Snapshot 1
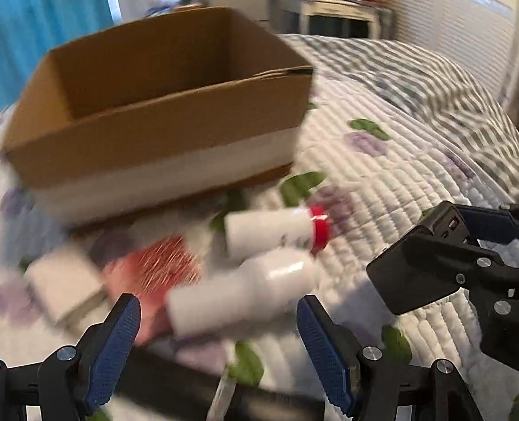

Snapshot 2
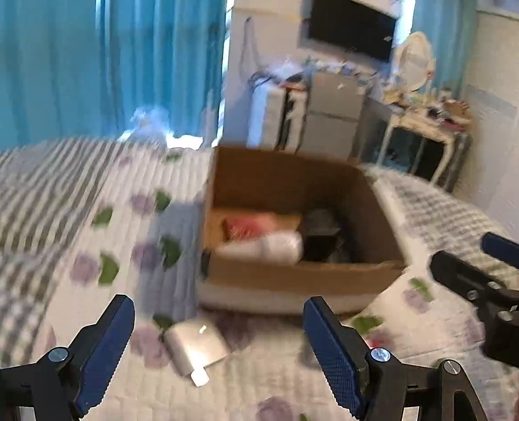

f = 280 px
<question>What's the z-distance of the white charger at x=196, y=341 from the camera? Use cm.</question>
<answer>23.1 centimetres</answer>
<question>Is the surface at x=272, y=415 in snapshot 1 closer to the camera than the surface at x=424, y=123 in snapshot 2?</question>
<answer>yes</answer>
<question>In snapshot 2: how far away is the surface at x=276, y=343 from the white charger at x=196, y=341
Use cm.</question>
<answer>9.0 centimetres</answer>
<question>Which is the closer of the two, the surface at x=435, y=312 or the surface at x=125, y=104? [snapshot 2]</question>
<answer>the surface at x=435, y=312</answer>
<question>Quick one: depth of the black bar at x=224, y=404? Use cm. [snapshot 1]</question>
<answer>13.2 centimetres</answer>
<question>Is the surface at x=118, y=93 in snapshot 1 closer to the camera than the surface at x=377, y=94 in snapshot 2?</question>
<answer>yes</answer>
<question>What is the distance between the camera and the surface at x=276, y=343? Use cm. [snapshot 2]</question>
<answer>27.1 centimetres</answer>
